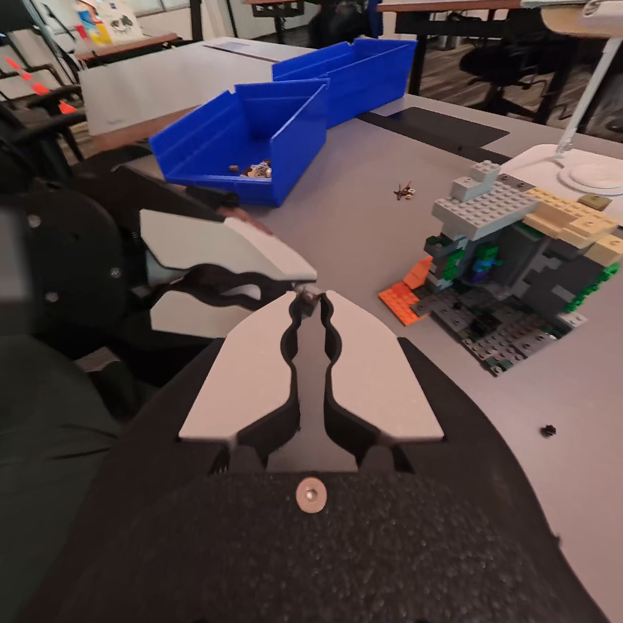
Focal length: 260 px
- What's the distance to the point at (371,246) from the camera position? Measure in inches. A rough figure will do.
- Around 14 inches.
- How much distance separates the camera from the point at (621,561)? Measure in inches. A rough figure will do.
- 6 inches, roughly.
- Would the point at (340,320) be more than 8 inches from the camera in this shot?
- Nope
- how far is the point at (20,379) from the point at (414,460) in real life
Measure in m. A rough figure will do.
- My estimate is 0.27 metres.
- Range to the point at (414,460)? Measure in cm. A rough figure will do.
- I'd estimate 6 centimetres.
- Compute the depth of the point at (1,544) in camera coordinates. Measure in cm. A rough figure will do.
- The point at (1,544) sits about 13 centimetres away.
